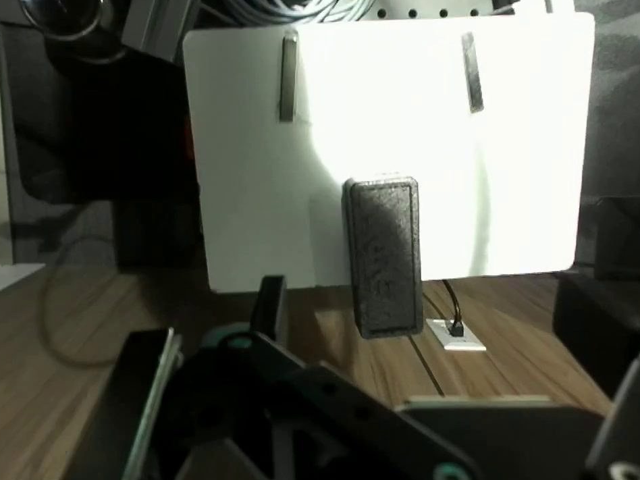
(1) Given the white panel @ column 255, row 199 and the white socket plate @ column 455, row 343, return the one farther from the camera.
Solution: The white socket plate.
(2) depth from camera for the surface at column 202, row 283
Solution: Approx. 1277 mm.
(3) Estimate the camera's range to the surface at column 586, row 442.
Solution: Approx. 84 mm.
(4) depth of the surface at column 294, row 304
Solution: Approx. 1173 mm.
(5) How far is the surface at column 377, row 52 from me, looking through this camera?
Solution: Approx. 358 mm.
(6) From the camera's point of view, is the surface at column 130, row 34 more than 530 mm away? Write 1 for yes and 0 for no.
Solution: 0
(7) Please tell me the depth of the surface at column 161, row 230 as seen from the camera.
Solution: Approx. 1364 mm.
